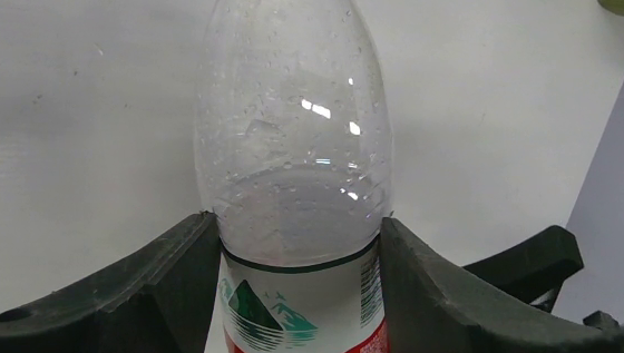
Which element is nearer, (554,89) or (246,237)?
(246,237)

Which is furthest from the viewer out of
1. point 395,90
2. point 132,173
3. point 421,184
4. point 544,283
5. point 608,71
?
point 608,71

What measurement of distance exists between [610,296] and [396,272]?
2.313 ft

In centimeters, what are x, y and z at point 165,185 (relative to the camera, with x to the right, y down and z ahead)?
(-7.7, 0.5, 25.2)

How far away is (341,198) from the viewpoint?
127 millimetres

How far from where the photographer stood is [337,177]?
0.126 metres

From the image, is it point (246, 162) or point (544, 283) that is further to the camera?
point (544, 283)

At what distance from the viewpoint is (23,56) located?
0.191m

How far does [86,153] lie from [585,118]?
0.554 meters

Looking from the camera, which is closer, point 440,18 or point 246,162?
point 246,162

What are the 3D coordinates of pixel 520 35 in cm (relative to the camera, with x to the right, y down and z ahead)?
(18.1, -12.2, 41.5)

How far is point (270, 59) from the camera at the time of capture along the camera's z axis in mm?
119

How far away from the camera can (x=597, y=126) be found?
0.606 metres

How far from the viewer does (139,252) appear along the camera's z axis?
108 mm

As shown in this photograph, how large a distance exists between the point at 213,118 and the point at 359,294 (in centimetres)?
6.5

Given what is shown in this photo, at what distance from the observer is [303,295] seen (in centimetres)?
13.3

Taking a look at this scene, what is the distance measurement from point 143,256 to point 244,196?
0.102ft

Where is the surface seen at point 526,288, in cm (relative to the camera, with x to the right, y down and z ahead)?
(9.1, 4.8, 20.5)

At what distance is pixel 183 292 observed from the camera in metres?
0.106

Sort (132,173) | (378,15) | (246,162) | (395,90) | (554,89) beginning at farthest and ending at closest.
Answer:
1. (554,89)
2. (395,90)
3. (378,15)
4. (132,173)
5. (246,162)

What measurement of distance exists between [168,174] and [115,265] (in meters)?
0.156

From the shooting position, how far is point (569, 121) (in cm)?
54.3

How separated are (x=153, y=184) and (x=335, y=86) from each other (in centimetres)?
15.3
